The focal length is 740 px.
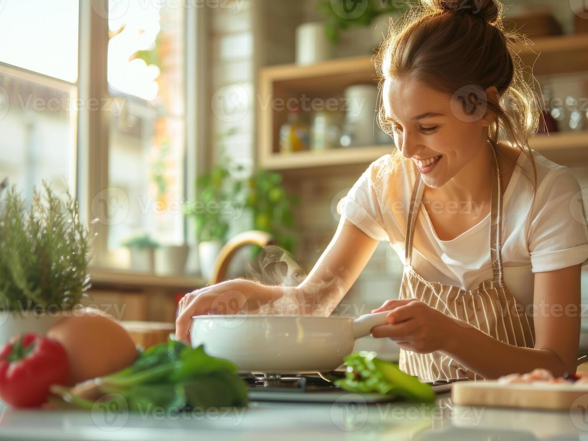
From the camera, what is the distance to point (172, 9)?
345cm

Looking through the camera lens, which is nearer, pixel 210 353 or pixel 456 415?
pixel 456 415

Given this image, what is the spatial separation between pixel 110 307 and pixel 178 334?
5.63 ft

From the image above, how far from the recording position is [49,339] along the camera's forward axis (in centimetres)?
75

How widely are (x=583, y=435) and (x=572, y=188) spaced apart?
92 cm

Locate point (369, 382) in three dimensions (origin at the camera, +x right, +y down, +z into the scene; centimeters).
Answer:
(8, 17, 78)

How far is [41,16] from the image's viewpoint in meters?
2.64

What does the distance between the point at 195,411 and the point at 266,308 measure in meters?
0.64

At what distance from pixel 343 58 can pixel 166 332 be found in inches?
71.6

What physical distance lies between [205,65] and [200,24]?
0.20 meters

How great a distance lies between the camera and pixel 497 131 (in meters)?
1.57

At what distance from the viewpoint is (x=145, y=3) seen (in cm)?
323

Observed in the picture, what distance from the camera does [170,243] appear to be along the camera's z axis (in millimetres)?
3325

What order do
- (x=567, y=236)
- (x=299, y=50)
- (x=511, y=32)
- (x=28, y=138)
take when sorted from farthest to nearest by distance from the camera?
(x=299, y=50) → (x=28, y=138) → (x=511, y=32) → (x=567, y=236)

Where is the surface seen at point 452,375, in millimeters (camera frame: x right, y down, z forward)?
(321, 315, 1478)

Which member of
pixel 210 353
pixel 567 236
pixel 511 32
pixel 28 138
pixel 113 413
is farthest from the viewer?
pixel 28 138

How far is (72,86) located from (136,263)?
28.9 inches

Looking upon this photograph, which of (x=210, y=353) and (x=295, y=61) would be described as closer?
(x=210, y=353)

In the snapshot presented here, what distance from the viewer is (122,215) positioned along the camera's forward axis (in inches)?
121

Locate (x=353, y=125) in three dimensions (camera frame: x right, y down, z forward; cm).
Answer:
(26, -41, 320)

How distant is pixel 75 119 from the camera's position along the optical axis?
289 cm

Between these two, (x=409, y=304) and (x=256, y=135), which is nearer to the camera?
(x=409, y=304)

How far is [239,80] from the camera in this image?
3505mm
